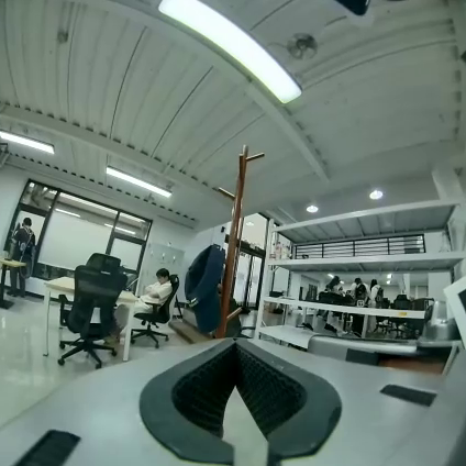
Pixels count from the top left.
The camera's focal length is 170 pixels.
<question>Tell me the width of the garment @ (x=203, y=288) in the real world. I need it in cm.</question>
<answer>11.7 centimetres, roughly.</answer>
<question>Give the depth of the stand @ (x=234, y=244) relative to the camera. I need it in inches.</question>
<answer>The depth is 24.5 inches.</answer>
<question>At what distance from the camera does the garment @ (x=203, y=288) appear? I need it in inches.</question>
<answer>It's roughly 19.6 inches from the lens.</answer>
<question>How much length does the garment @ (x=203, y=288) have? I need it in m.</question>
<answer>That's around 0.269 metres.</answer>
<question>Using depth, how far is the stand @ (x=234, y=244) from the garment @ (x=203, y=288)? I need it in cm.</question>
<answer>Straight line: 21.4 centimetres.</answer>
